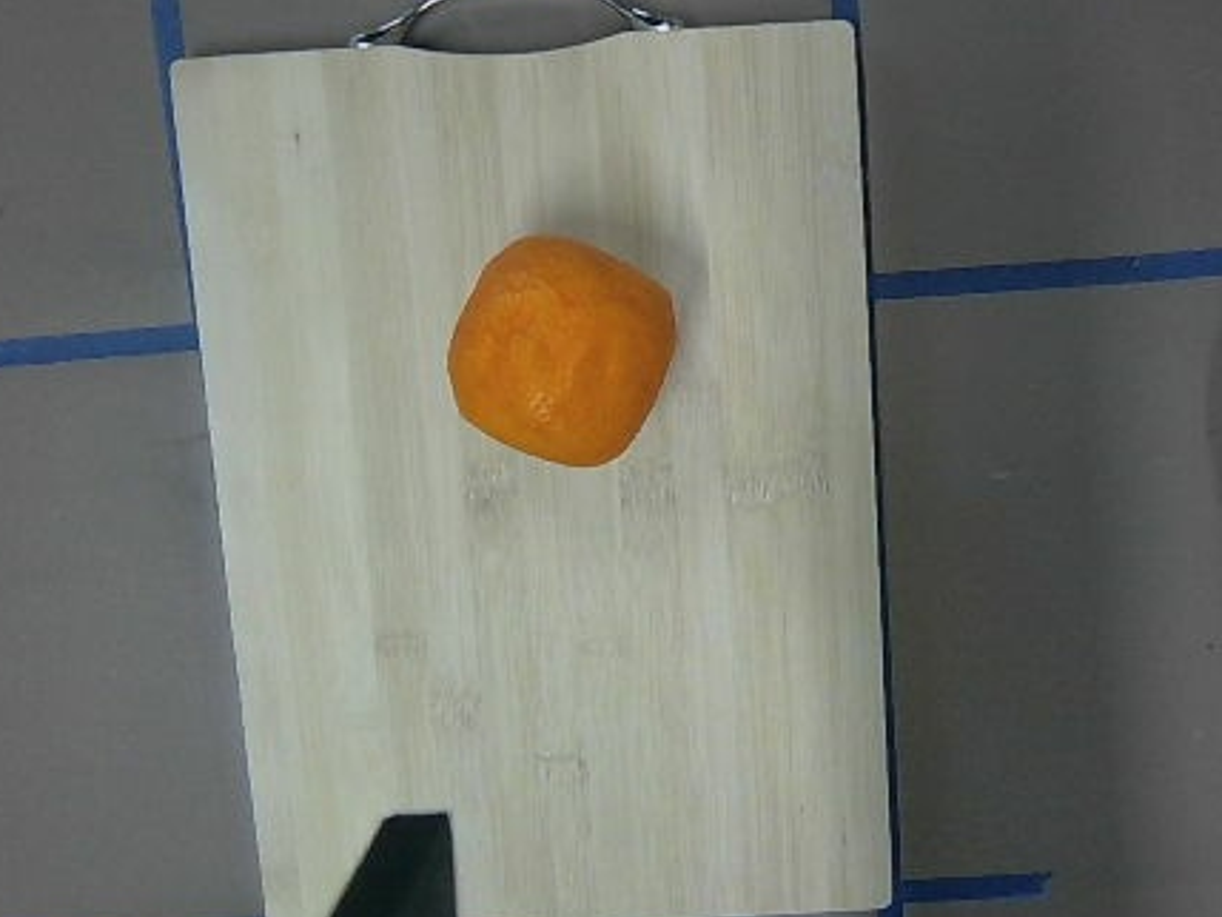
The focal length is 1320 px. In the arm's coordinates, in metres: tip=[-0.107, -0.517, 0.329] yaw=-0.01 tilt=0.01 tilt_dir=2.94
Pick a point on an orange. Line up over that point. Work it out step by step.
Orange: at (562, 348)
Spot straight below the gripper: (789, 448)
Offset right in the image ~ -0.070 m
Offset up in the image ~ 0.044 m
Image right, in the arm's axes = (cos(yaw), sin(yaw)) = (cos(-0.01), sin(-0.01)) = (1.000, -0.010)
Image up, in the arm's axes = (-sin(yaw), cos(yaw)) = (0.010, 1.000)
Move = offset right * image right + offset up * image up = -0.070 * (1.000, -0.010) + 0.044 * (0.010, 1.000) = (-0.070, 0.045) m
Target = tip + move = (-0.107, -0.517) + (-0.070, 0.045) = (-0.177, -0.472) m
Distance to move = sqrt((-0.070)**2 + 0.045**2) = 0.083 m
Already lined up (within 0.02 m)? 0.083 >= 0.02, so no
